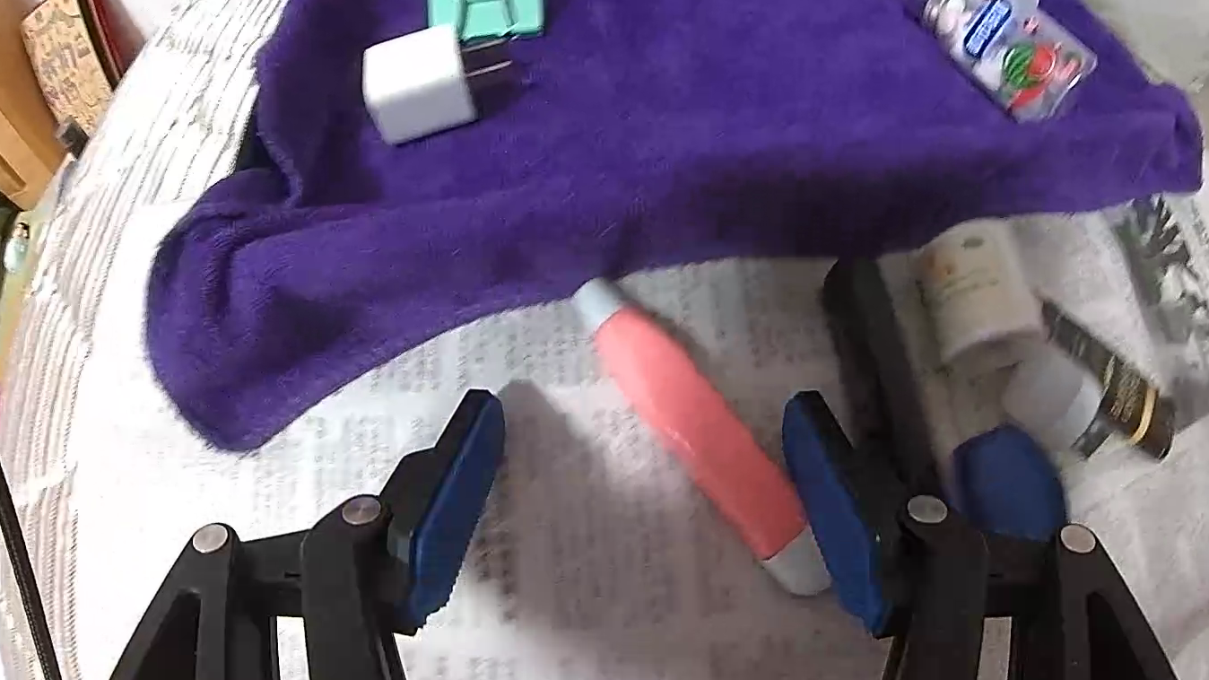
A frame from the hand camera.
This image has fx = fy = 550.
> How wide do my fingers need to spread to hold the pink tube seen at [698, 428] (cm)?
1.6 cm
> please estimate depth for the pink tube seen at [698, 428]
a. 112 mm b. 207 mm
a
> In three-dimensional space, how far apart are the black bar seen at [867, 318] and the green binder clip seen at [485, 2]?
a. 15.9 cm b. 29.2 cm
a
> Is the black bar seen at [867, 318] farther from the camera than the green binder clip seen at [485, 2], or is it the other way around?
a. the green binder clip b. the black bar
a
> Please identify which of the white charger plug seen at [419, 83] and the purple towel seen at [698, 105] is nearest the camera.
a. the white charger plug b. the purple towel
a
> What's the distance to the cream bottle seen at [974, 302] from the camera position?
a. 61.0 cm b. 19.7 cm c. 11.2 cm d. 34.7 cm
c
